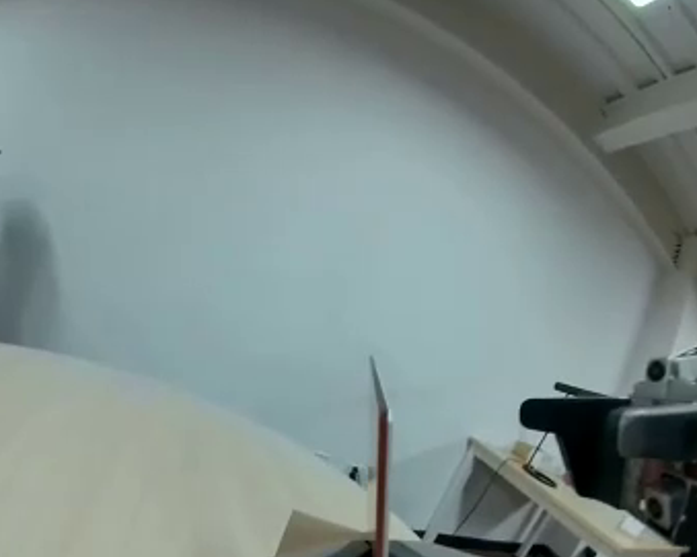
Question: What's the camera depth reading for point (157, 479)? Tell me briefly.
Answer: Its depth is about 0.9 feet.

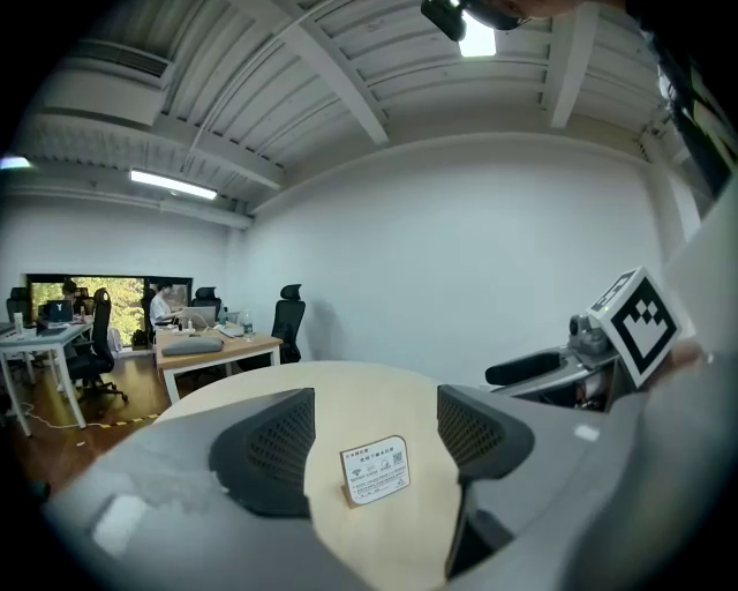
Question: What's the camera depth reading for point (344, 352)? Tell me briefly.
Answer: Its depth is about 5.9 feet.

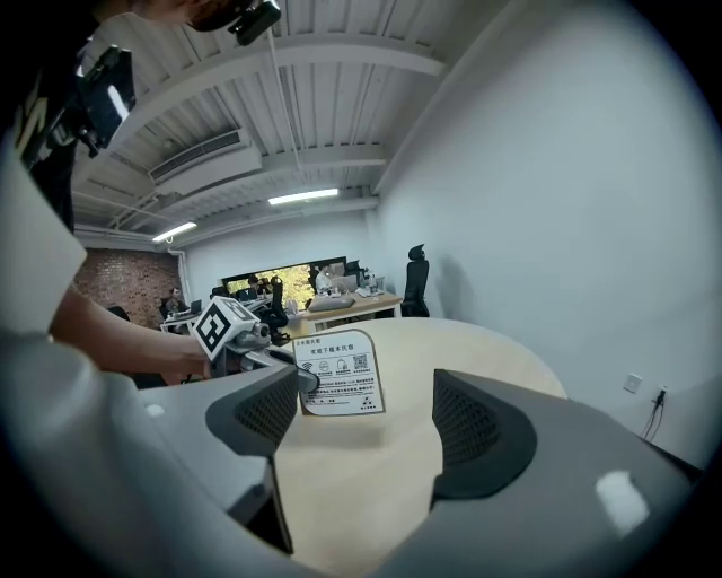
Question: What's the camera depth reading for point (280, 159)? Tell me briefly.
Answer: Its depth is about 6.5 feet.

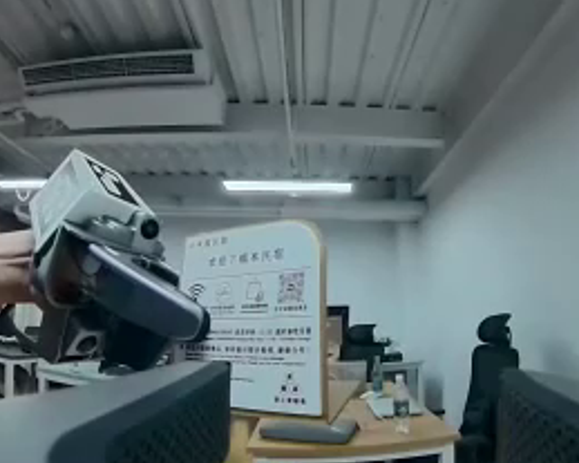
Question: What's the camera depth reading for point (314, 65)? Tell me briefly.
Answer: Its depth is about 7.4 feet.

